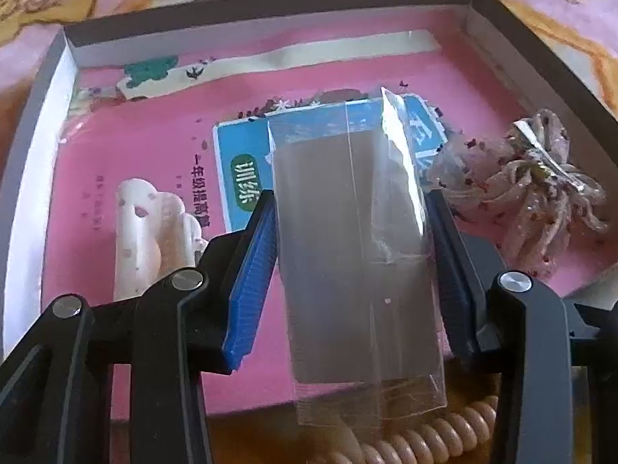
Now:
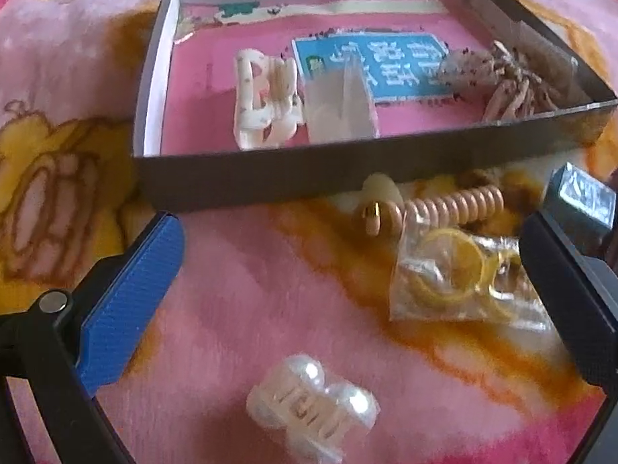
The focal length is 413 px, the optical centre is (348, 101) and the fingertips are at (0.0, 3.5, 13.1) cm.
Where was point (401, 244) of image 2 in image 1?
out of view
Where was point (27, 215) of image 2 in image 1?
out of view
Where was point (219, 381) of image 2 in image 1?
out of view
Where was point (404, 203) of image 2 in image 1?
[363, 456]
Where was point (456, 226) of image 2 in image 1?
out of view
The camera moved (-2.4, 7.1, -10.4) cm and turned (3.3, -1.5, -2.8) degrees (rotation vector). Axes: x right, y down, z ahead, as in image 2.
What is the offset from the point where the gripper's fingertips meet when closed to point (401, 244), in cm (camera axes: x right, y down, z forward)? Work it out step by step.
Same point in image 1: out of view, so can't triangulate
Depth by eye ≈ 17.6 cm
Right of the camera ≈ 2.4 cm
Down from the camera ≈ 6.4 cm
Offset = (right, down, depth) - fingertips = (2.4, 6.4, 17.6) - (0.0, 3.5, 13.1) = (2.4, 2.9, 4.5) cm
If I closed now, would that point be between the fingertips? no
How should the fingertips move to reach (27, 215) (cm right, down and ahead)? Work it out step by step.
Same point in image 1: out of view, so can't triangulate
Depth by eye ≈ 16.4 cm
Right of the camera ≈ -17.1 cm
Down from the camera ≈ 6.0 cm
Offset = (right, down, depth) - fingertips = (-17.1, 6.0, 16.4) - (0.0, 3.5, 13.1) = (-17.1, 2.5, 3.3) cm
If I closed now, would that point be between the fingertips? no
